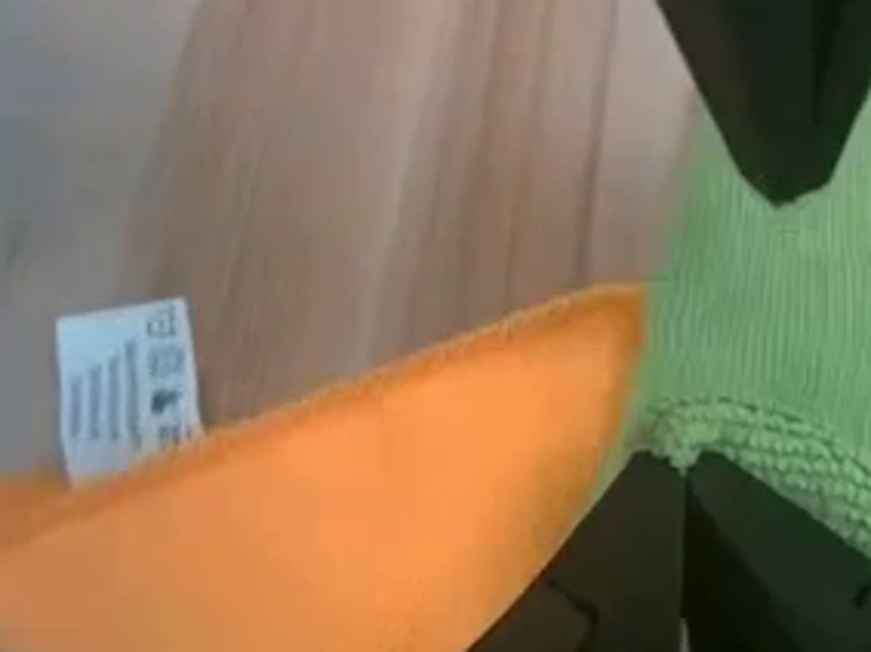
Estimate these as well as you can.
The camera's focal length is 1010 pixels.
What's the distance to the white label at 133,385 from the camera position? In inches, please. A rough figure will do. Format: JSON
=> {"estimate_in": 6}
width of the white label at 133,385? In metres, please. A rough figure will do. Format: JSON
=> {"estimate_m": 0.02}
